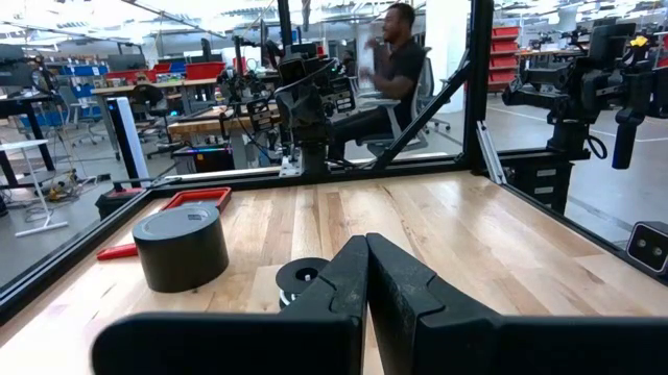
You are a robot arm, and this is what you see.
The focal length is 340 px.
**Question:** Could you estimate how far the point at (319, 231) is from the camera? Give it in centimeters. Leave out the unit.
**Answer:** 54.7

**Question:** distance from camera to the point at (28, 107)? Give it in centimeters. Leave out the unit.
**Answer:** 361.9

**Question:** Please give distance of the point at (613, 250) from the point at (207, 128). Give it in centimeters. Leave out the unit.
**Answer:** 220.2

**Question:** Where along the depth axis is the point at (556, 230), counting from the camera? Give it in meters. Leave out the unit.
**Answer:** 0.495

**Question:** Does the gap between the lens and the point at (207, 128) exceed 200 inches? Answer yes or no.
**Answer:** No

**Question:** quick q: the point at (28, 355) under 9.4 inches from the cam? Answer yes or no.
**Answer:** No

